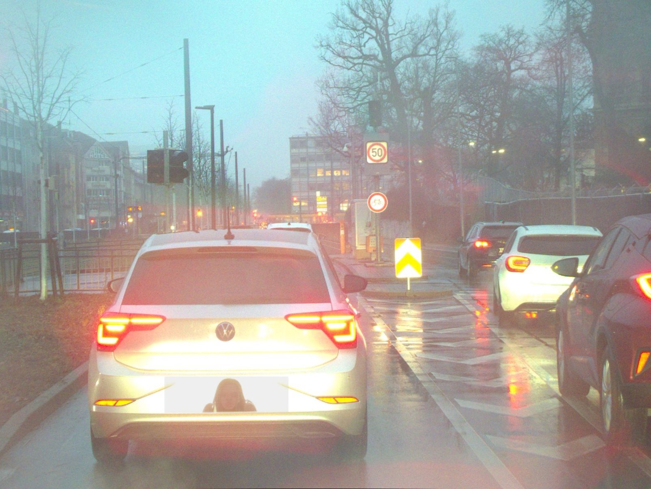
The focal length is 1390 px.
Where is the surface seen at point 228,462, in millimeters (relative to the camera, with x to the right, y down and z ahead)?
(-543, 1206, 7762)

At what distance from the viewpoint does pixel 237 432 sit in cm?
781

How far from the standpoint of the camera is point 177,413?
308 inches

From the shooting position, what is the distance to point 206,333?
25.8ft

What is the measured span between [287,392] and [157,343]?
778 mm

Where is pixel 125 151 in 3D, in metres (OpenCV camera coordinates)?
(-1.07, -0.50, 7.46)

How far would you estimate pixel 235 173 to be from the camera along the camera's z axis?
7839mm

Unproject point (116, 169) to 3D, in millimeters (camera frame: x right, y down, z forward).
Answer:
(-1164, -413, 7746)

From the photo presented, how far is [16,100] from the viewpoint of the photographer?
724 cm

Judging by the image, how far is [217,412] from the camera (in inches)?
309

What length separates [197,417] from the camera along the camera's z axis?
308 inches

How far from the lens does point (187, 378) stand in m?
7.87

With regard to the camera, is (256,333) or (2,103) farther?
(256,333)

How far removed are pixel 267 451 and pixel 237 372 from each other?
18.5 inches

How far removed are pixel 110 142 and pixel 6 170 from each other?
58 centimetres

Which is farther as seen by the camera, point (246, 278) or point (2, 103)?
point (246, 278)

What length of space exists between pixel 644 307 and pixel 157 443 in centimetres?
306

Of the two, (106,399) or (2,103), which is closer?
(2,103)

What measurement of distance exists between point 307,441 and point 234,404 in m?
0.46

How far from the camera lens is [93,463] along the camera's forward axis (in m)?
7.78

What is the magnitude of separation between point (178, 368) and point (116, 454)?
579 mm
